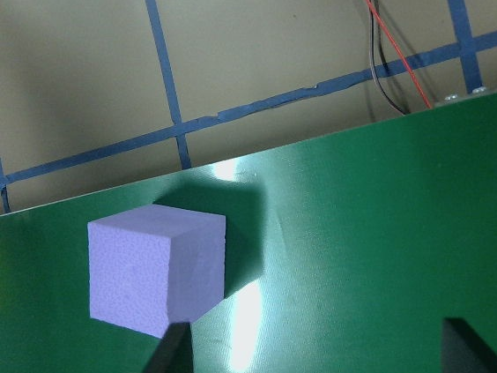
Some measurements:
I'd like to know the width of the purple block.
A) 8.4 cm
B) 4.1 cm
Answer:
A)
depth from camera for the purple block
A) 23.1 cm
B) 46.2 cm
Answer:
A)
